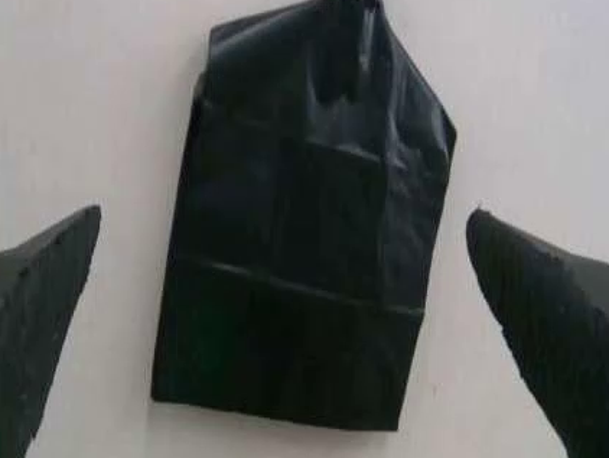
* **the spot at (22, 150) range from camera:** 43.9 cm
* **farther from lens, the spot at (155, 15) or the spot at (476, 49):** the spot at (476, 49)
* **3D dist the spot at (329, 39) to the spot at (384, 208):** 15.7 cm
